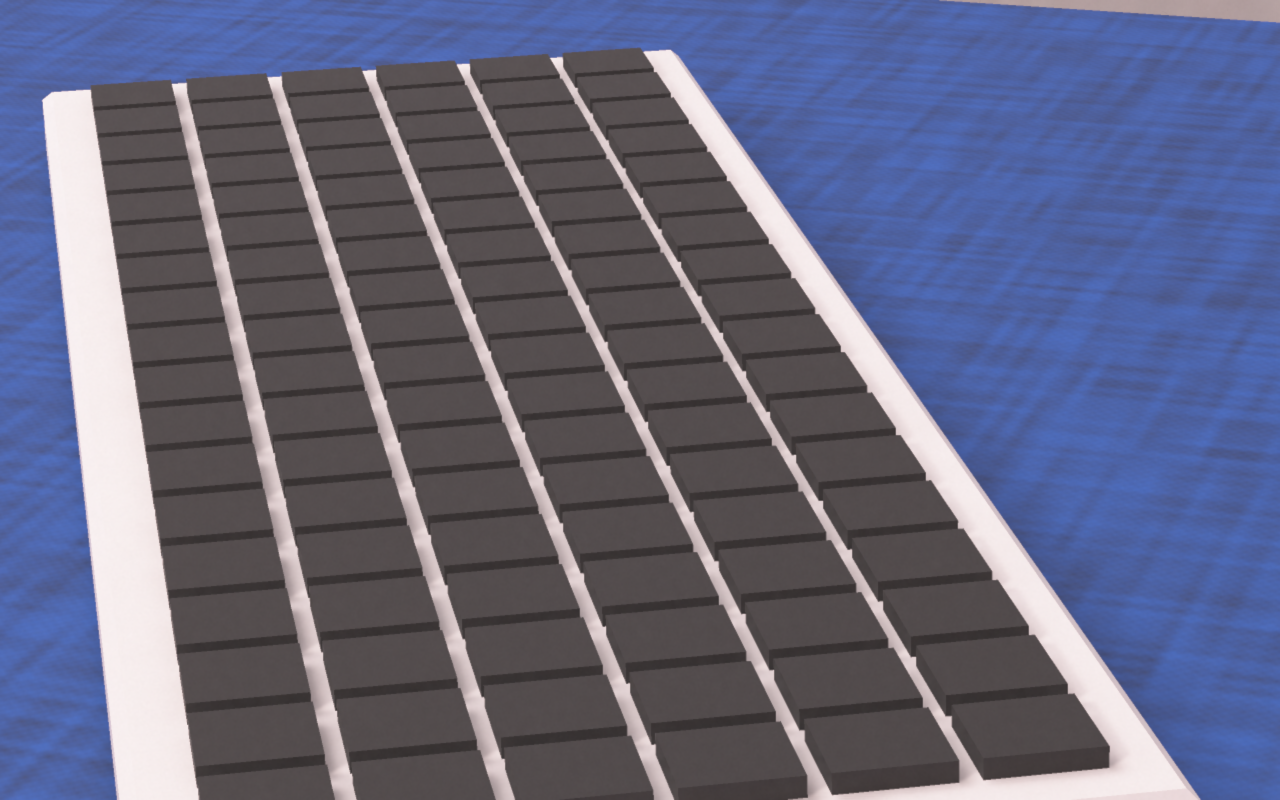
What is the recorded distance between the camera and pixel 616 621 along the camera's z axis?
20.56 inches

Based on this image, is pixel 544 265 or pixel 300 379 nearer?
pixel 300 379

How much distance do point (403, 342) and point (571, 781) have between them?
16.6cm

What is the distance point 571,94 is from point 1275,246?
14.1cm

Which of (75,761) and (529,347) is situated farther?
(529,347)

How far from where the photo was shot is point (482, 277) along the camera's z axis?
0.660 m

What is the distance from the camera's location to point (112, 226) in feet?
2.269

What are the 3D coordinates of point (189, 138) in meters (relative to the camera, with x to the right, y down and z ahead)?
(-0.086, -0.050, 0.753)

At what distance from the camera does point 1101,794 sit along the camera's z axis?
0.477m

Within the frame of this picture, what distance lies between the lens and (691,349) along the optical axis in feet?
2.045

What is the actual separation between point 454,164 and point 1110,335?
0.128 meters

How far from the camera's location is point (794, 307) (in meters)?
0.641

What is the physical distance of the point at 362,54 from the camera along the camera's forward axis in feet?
2.827

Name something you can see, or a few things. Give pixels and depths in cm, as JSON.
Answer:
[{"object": "keyboard", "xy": [525, 464], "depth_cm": 58.6}]

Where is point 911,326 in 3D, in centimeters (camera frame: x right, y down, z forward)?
(4.7, -1.3, 68.3)

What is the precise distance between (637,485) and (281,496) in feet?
0.173

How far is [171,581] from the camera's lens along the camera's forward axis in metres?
0.539

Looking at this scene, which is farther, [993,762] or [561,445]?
[561,445]
